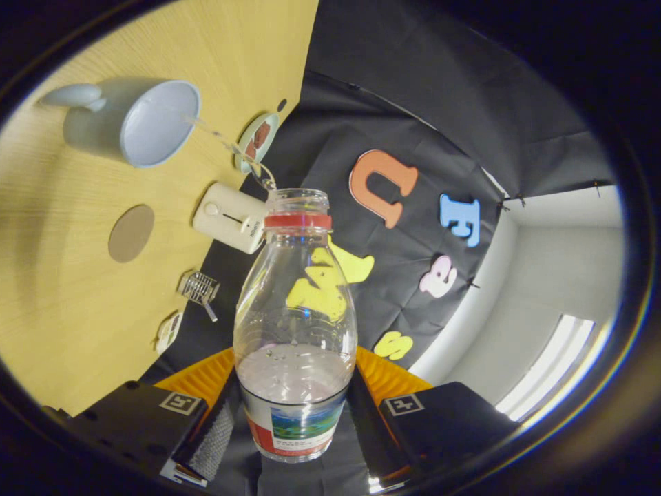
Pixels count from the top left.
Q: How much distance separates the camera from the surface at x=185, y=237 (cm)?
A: 45.5 centimetres, roughly.
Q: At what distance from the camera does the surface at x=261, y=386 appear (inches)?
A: Somewhere near 3.0 inches.
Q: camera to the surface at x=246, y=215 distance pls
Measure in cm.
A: Its depth is about 43.1 centimetres.
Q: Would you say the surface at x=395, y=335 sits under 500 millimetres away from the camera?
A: No
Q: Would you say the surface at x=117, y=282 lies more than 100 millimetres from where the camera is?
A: Yes
